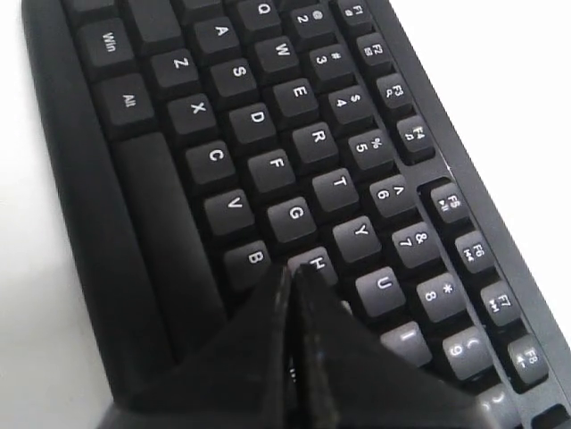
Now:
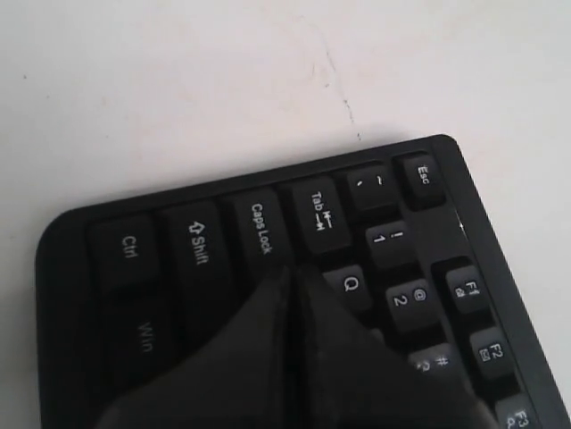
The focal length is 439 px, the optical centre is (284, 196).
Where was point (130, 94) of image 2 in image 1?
out of view
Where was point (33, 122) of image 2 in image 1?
out of view
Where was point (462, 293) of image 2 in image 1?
[351, 15]
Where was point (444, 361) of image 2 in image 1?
[337, 57]
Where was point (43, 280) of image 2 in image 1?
[28, 16]
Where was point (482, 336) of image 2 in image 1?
[366, 42]
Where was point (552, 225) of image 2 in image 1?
out of view
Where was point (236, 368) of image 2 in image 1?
on the gripper
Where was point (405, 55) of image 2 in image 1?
out of view
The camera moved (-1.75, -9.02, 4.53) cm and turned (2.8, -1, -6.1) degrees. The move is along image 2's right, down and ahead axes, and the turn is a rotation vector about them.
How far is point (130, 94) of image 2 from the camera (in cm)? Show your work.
In image 1: out of view, so can't triangulate
Estimated depth ≈ 15.9 cm
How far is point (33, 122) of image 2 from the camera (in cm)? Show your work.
In image 1: out of view, so can't triangulate
Estimated depth ≈ 14.8 cm
